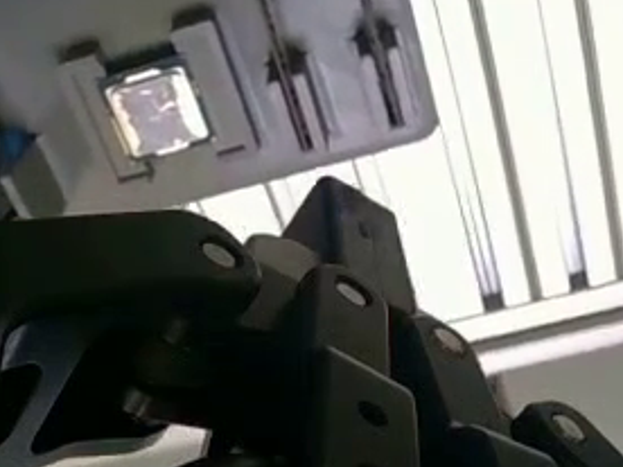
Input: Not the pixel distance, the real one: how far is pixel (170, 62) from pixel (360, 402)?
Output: Around 270 millimetres.
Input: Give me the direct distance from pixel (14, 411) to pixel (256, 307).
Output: Somewhere around 33 millimetres.
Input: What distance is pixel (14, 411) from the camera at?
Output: Somewhere near 93 millimetres.
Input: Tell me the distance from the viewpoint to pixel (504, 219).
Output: Close to 393 millimetres.
